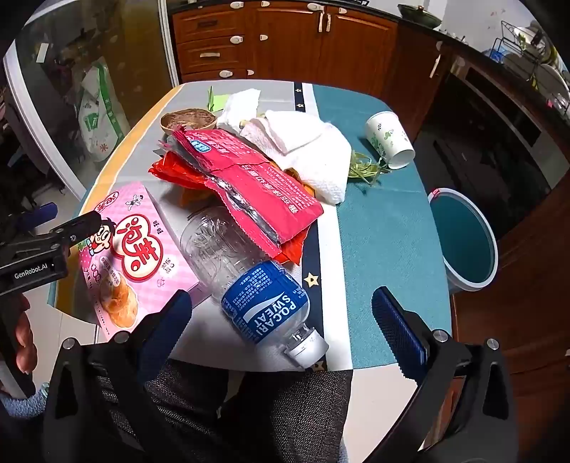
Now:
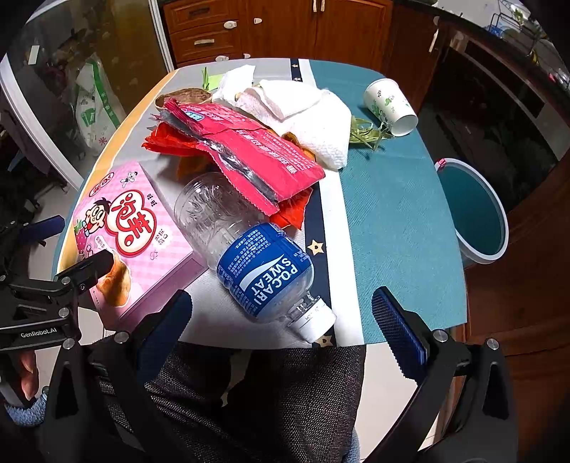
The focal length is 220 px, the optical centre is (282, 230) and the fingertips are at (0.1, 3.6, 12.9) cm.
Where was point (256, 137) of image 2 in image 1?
[260, 172]
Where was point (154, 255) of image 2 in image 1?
[160, 282]
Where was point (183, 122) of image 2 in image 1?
[191, 154]
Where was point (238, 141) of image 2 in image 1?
[244, 179]
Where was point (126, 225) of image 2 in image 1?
[132, 249]
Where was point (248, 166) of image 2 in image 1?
[253, 205]
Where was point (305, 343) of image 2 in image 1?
[299, 367]
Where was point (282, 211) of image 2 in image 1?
[283, 249]
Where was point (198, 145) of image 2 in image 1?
[206, 181]
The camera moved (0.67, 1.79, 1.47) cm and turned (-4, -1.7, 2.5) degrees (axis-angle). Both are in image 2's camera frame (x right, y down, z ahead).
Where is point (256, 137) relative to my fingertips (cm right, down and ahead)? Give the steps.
Match in image 1: (260, 172)
Lens distortion: too large to triangulate
Estimated depth ≈ 20.2 cm
Right of the camera ≈ -2.6 cm
Down from the camera ≈ -9.2 cm
Offset = (right, down, depth) − fingertips = (-2.6, -9.2, 20.2) − (0.1, 3.6, 12.9) = (-2.7, -12.8, 7.3) cm
Between the fingers? no
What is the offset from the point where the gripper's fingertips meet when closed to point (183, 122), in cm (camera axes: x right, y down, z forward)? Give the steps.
Match in image 1: (191, 154)
Lens distortion: too large to triangulate
Estimated depth ≈ 16.6 cm
Right of the camera ≈ -8.9 cm
Down from the camera ≈ -9.7 cm
Offset = (right, down, depth) − fingertips = (-8.9, -9.7, 16.6) − (0.1, 3.6, 12.9) = (-9.0, -13.3, 3.7) cm
Between the fingers? no
